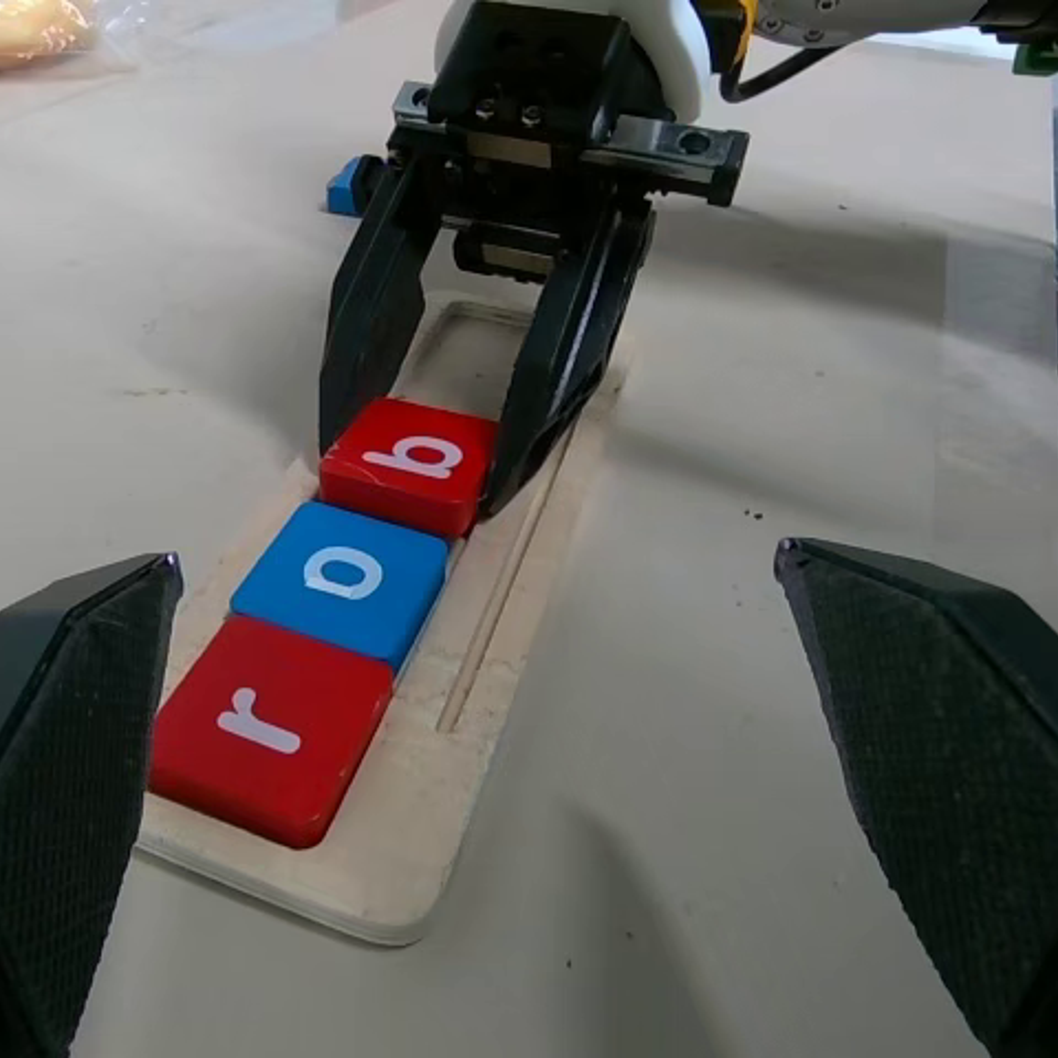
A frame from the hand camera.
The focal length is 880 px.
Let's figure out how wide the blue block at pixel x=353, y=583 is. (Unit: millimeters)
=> 28
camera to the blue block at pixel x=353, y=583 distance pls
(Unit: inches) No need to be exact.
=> 5
